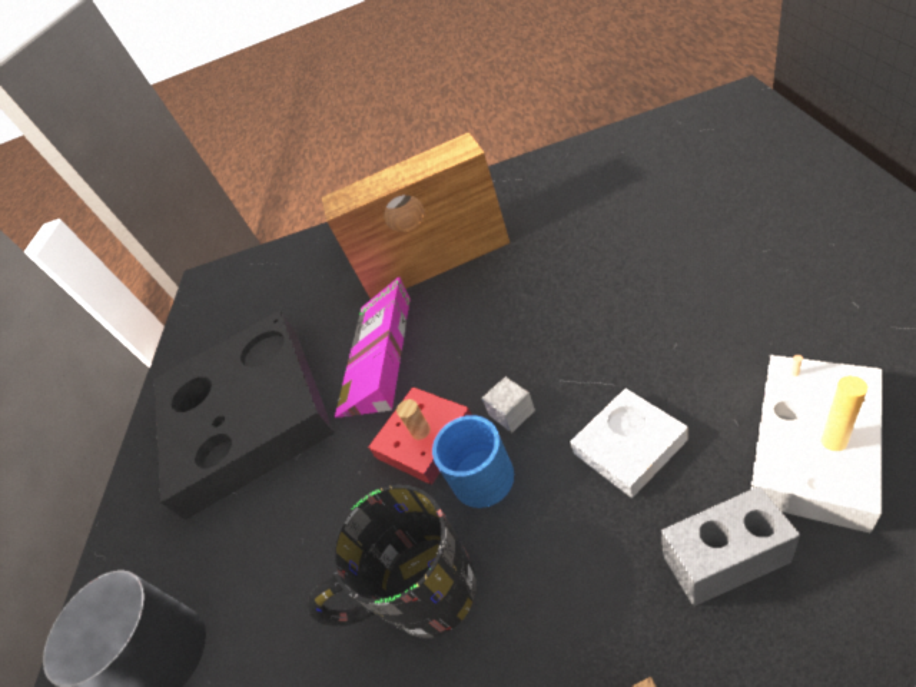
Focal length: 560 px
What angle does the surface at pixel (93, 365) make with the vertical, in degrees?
0
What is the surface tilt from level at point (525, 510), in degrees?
0
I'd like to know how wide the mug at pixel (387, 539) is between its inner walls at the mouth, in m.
0.07
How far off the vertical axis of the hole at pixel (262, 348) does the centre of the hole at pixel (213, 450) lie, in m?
0.12
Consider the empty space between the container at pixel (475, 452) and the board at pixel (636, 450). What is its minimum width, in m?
0.05
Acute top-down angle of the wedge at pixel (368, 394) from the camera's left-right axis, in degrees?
87
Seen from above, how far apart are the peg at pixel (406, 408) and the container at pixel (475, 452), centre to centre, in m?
0.06
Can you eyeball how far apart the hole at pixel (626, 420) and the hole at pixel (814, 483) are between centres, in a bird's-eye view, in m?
0.12
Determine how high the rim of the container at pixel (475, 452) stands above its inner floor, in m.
0.05
